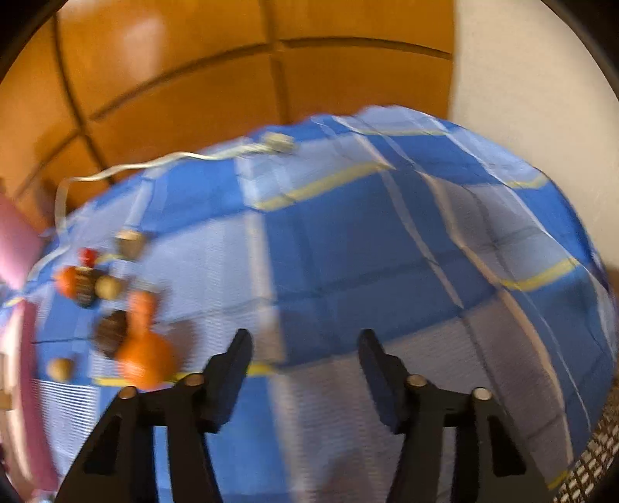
What is the depth value of point 414,149 in cm? A rough figure will do. Return JSON. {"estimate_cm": 28}
Point 415,237 vs point 127,195: is the first one farther from the camera? Return JSON. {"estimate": false}
I want to know how far point 496,246 is from the camera. I need it in cm. A rough figure will do. Return JSON. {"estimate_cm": 16}
Could you estimate how far point 497,355 is from the camera in cm? A rough figure will do. Return JSON. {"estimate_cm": 11}
Any idea how far point 465,244 is from point 496,246 in cm? A rough figure will do. Return JSON. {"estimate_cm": 3}
What's the as-the-crow-flies distance from point 415,237 to point 497,355 in cm? A rough figure will do. Return JSON. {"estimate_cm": 12}
